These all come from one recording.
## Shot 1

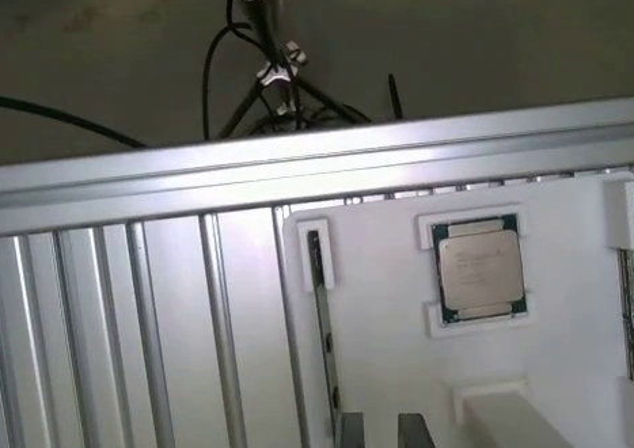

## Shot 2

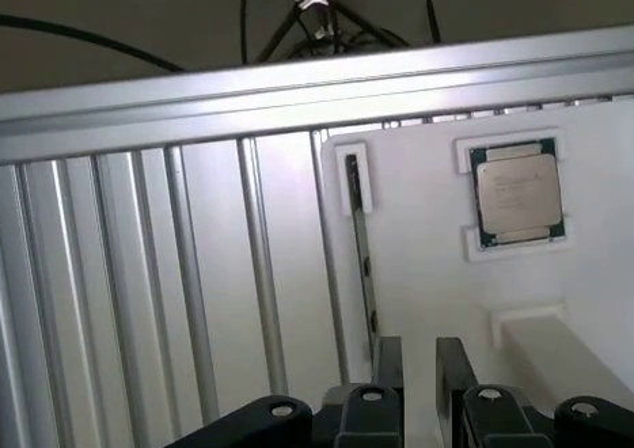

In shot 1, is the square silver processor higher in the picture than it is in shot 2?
No.
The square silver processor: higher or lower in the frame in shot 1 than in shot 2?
Lower.
